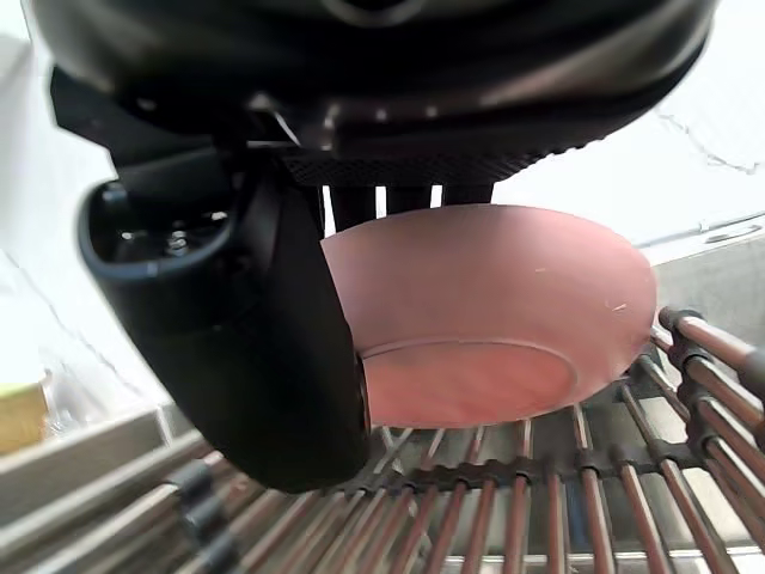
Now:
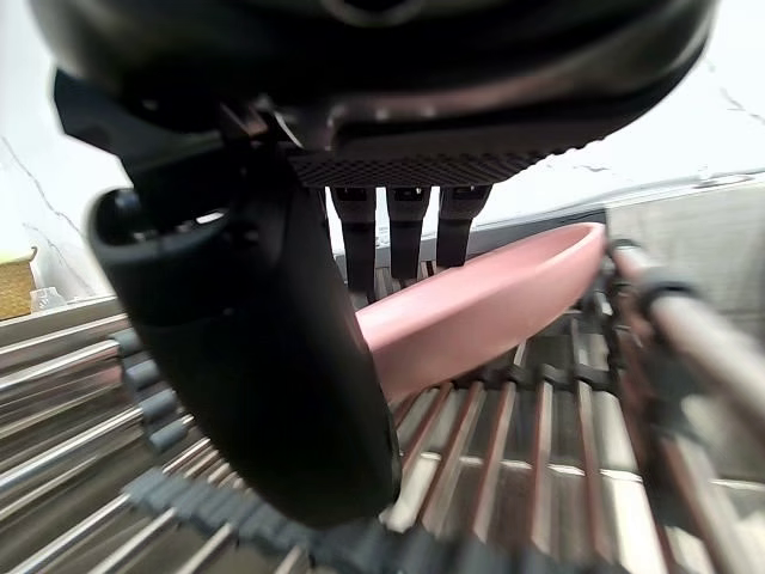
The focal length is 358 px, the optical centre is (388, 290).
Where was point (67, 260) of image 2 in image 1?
[81, 380]
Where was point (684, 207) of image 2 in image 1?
[706, 263]
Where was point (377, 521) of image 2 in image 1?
out of view
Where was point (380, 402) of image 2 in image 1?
on the gripper
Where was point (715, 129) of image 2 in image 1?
[704, 180]
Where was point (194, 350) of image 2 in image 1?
on the gripper
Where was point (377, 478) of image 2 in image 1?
on the gripper
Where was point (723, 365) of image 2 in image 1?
out of view
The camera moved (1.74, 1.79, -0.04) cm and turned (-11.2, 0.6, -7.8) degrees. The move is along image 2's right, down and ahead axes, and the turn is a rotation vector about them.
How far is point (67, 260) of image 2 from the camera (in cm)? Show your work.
Same point in image 1: (81, 380)
Lens distortion: small
Without the rotation = (81, 380) rotated by (11.2, -0.6, 7.8) degrees = (76, 267)
Parallax in x = 76 - 67 = 9 px, too small to triangulate
Depth by eye ≈ 88.8 cm
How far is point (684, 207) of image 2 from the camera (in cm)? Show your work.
Same point in image 1: (706, 263)
Lens distortion: small
Without the rotation = (706, 263) rotated by (11.2, -0.6, 7.8) degrees = (712, 236)
Parallax in y = 236 - 207 = 29 px
Pixels from centre = 236 - 290 = -54 px
Depth = (focal length × move down - pixels from centre × move ahead) / parallax = (358 × 1.79 - (-54) × (-0.04)) / 29 = (640.82 - 2.16) / 29 = 638.66 / 29 = 22.0 cm
